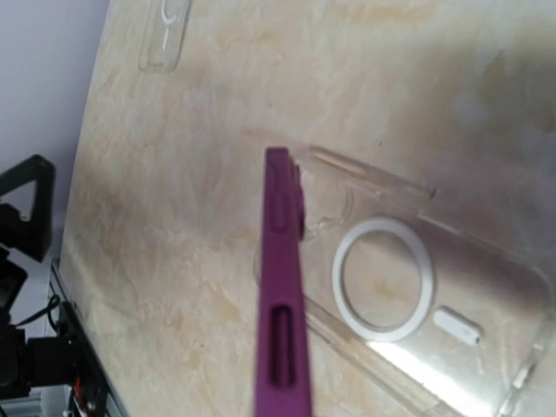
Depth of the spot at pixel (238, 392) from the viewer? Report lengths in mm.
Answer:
Roughly 269 millimeters from the viewpoint.
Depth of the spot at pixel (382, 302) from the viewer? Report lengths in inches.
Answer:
Around 7.6 inches.
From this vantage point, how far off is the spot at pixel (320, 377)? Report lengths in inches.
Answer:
It's 8.5 inches away.
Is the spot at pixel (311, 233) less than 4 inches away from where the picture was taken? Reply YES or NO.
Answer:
NO
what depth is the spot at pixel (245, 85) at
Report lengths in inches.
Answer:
The spot at pixel (245, 85) sits about 11.4 inches away.
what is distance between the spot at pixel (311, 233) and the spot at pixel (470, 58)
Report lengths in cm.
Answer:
Approximately 11.5 centimeters.
